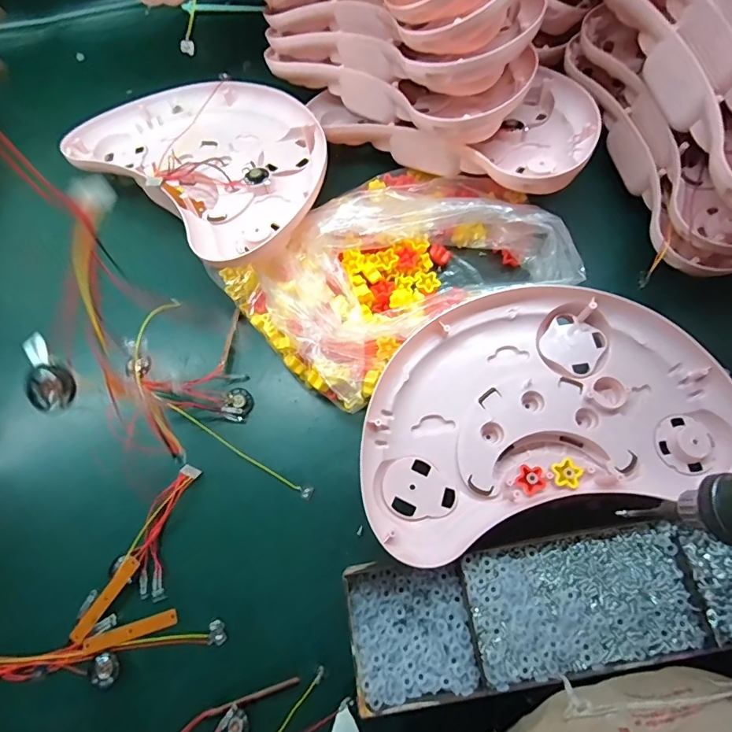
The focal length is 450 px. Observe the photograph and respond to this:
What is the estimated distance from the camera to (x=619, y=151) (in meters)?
0.530

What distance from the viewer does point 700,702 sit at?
0.263 metres

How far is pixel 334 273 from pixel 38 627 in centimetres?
43.6

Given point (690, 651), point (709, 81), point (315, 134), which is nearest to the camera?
point (690, 651)

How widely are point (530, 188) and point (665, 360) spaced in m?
0.207

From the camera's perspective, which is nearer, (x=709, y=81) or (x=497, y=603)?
(x=497, y=603)

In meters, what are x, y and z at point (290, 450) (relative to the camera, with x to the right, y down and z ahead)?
(-0.076, 0.086, 0.458)

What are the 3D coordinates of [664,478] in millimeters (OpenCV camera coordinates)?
(269, 101, 408)

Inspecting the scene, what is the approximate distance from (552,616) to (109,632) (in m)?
0.383

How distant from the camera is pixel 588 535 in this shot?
38.8 cm

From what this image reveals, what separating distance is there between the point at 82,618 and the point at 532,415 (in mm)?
452

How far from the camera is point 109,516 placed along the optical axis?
0.456 m

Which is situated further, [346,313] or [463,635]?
[346,313]

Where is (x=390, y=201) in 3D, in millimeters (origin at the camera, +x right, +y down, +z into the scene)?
(26, -174, 477)

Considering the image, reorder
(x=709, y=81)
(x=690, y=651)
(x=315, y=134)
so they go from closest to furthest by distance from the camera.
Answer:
(x=690, y=651) → (x=709, y=81) → (x=315, y=134)

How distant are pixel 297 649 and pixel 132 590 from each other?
162 mm

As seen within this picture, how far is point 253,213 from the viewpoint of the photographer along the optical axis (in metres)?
0.498

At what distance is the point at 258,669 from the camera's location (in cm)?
39.5

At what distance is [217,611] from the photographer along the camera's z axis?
41.1 centimetres

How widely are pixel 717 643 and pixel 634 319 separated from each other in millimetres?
274

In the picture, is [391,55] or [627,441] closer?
[627,441]

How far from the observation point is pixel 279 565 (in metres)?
0.427

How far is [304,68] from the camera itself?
1.846ft
